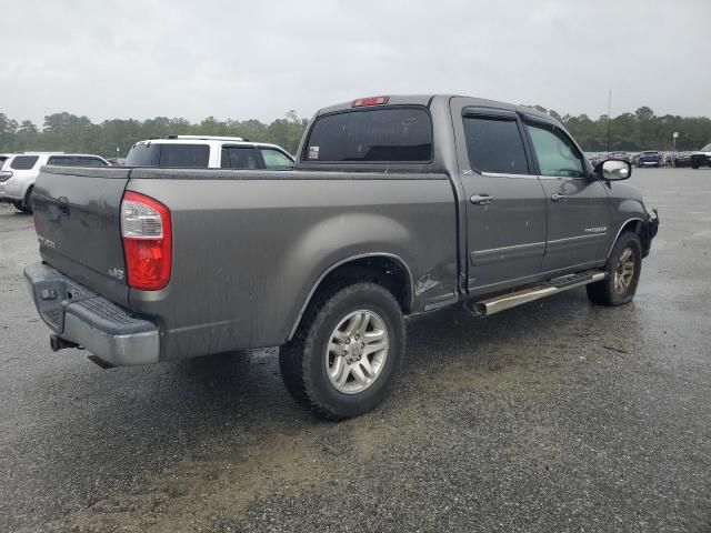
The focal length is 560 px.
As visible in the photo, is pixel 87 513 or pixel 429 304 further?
pixel 429 304

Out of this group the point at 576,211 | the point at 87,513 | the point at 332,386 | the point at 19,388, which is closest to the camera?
the point at 87,513

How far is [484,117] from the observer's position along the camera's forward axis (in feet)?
13.5

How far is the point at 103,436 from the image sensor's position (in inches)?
121

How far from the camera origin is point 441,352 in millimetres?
4461

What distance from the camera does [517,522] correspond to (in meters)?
2.35

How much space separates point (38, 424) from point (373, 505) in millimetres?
2053

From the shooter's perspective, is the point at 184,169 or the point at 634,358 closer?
the point at 184,169

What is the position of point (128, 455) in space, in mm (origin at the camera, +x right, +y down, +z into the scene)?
(-1173, 978, 2887)

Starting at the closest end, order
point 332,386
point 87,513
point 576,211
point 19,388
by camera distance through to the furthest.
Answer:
point 87,513, point 332,386, point 19,388, point 576,211

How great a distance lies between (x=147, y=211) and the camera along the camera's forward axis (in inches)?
94.8

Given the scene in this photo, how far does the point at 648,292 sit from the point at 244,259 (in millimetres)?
5387

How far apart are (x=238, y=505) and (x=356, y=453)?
0.68 meters

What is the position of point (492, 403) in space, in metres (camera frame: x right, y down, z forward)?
(0.85, 0.85, 3.48)

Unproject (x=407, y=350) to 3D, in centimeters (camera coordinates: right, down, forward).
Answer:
(42, 68, 453)

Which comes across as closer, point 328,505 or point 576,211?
point 328,505

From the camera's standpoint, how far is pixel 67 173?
10.3 ft

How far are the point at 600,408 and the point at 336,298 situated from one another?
70.2 inches

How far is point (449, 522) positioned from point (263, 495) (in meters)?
0.83

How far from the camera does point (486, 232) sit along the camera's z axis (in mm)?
3832

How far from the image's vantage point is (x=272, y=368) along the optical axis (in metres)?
4.11

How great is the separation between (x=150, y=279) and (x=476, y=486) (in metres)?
1.76

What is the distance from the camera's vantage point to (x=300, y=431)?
3.14m
